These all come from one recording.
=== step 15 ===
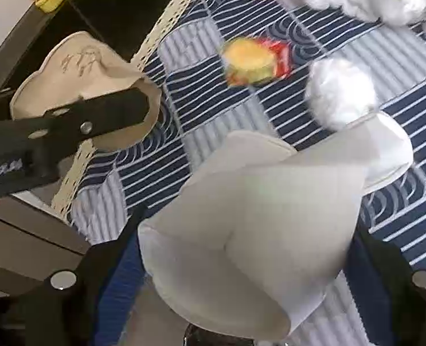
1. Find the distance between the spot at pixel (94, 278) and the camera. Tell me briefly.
I'd say 83 millimetres.
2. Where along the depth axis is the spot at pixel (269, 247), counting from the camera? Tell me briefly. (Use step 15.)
I'd say 93 millimetres.
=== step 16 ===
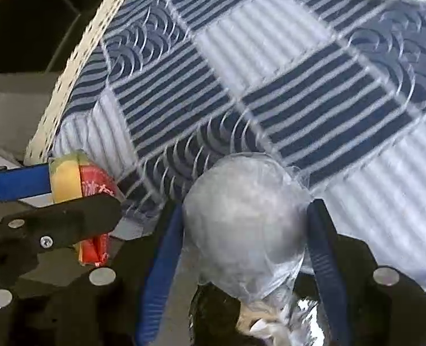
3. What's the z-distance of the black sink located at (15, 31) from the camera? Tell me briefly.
Maybe 595 millimetres.
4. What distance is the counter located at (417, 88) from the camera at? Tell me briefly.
Maybe 160 millimetres.
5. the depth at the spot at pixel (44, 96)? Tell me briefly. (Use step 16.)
The spot at pixel (44, 96) sits about 307 millimetres away.
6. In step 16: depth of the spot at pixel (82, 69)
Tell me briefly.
282 millimetres.
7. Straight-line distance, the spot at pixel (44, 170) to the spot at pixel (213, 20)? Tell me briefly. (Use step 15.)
I get 300 millimetres.
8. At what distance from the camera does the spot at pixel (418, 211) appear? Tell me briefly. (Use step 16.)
Roughly 141 millimetres from the viewpoint.
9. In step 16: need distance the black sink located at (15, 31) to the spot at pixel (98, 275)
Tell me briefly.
It comes to 704 millimetres.
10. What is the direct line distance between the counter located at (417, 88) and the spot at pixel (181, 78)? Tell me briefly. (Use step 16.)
I get 151 millimetres.
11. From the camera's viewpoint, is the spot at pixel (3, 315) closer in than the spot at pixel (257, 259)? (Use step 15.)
yes
